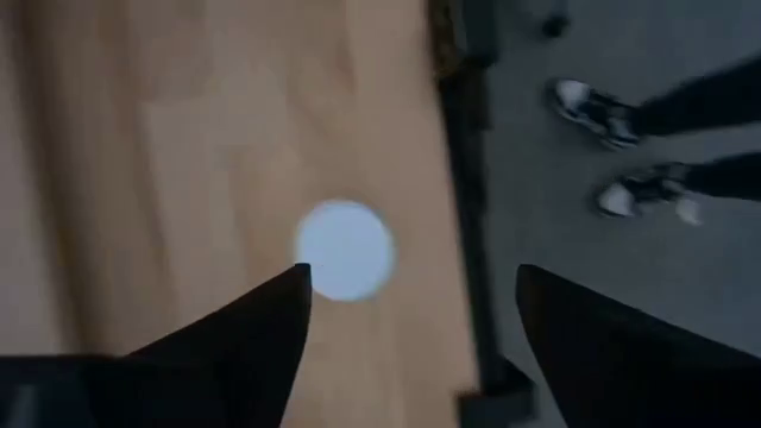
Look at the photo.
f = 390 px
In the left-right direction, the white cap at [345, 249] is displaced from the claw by 2.7 cm to the left.
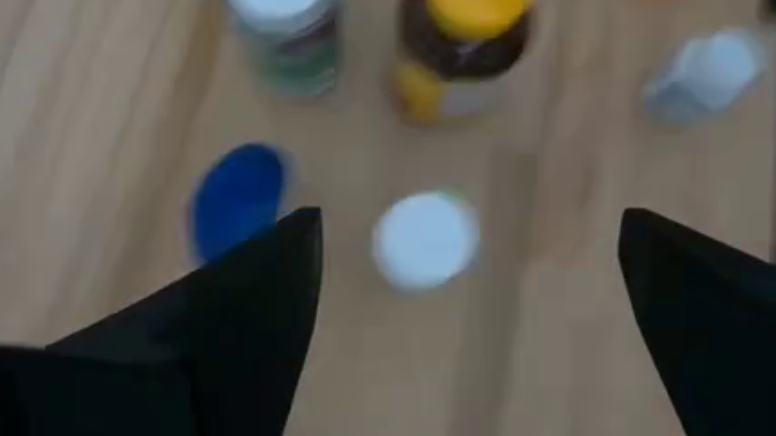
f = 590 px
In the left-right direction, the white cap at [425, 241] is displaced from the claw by 1.1 cm to the left.
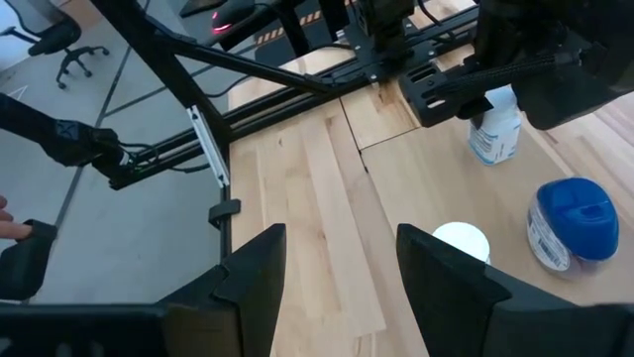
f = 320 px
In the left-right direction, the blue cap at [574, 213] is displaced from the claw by 18.1 cm to the right.
